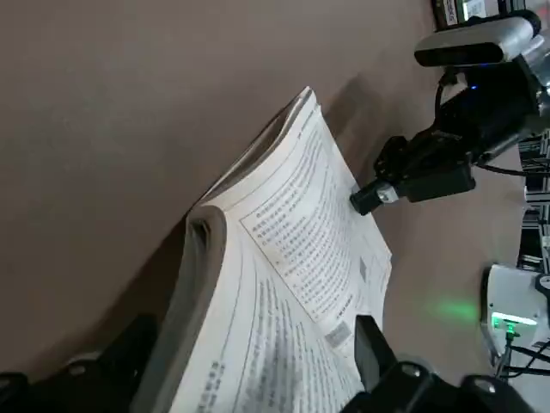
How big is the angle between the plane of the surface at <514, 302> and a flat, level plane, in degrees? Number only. 85
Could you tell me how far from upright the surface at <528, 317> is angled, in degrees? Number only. 8
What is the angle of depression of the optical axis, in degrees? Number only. 44
